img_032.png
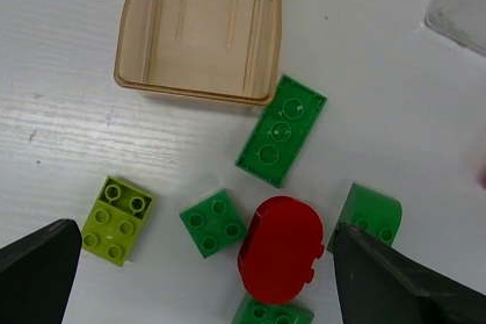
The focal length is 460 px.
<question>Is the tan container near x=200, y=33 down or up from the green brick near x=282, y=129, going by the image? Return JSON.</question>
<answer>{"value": "up"}</answer>
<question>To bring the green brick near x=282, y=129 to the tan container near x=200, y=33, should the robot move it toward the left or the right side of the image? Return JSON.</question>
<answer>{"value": "left"}</answer>
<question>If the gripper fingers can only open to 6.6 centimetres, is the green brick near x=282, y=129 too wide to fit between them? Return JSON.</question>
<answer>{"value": false}</answer>
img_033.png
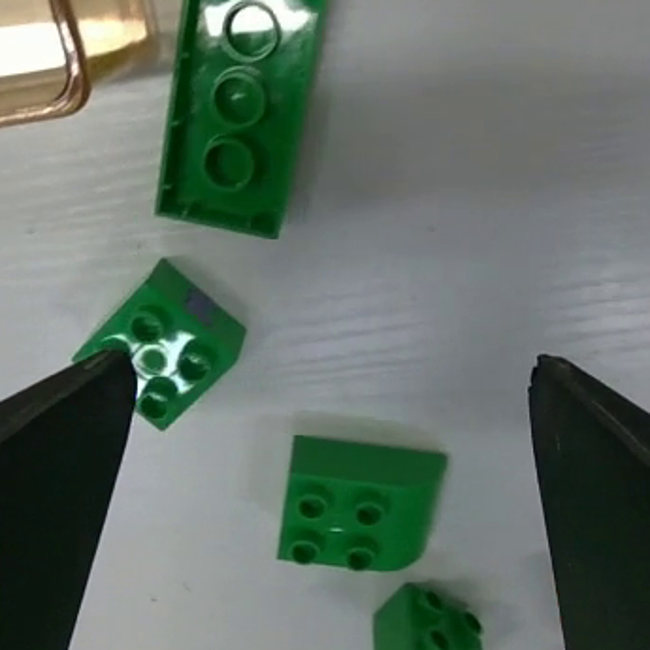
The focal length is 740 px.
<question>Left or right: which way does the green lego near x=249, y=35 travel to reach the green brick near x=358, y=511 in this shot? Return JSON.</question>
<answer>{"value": "right"}</answer>
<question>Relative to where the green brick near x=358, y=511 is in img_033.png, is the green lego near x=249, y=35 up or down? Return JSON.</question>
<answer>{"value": "up"}</answer>
